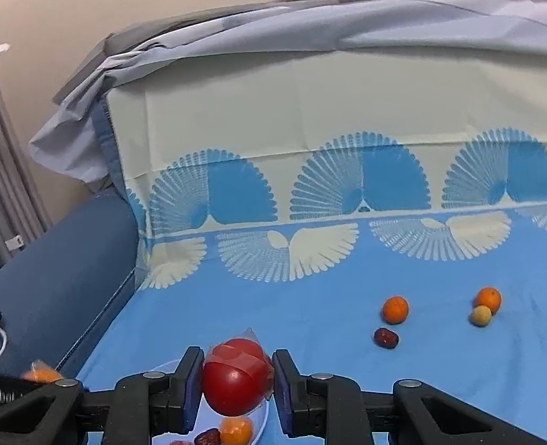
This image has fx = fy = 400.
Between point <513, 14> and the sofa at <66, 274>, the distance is 95 cm.
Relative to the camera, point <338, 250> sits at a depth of 70 cm.
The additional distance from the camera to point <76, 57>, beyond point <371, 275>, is 30 cm.
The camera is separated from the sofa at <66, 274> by 58 cm.
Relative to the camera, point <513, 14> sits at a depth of 60 cm.
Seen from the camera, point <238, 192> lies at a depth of 78 cm.
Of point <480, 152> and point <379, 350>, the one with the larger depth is point <480, 152>.
